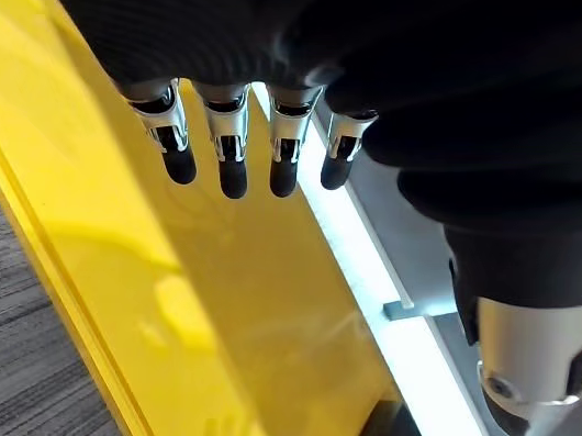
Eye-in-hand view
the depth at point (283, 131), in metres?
0.144 metres
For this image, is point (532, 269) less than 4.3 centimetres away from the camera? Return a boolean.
false
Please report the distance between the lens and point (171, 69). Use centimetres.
7.6 centimetres
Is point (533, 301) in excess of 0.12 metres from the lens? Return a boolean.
false
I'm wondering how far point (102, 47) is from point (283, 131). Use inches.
3.2 inches
